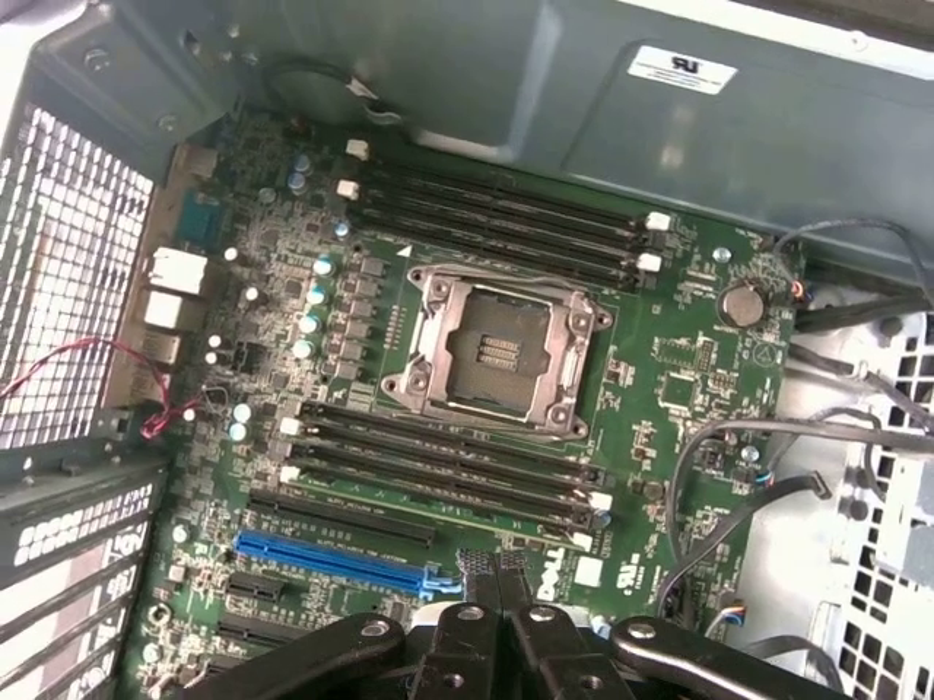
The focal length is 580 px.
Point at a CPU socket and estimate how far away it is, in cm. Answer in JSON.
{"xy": [501, 341], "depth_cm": 28.3}
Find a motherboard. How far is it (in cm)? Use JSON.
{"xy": [453, 356], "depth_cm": 28.2}
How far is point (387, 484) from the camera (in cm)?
27.9
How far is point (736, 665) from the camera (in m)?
0.09
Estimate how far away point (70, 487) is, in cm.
20.8
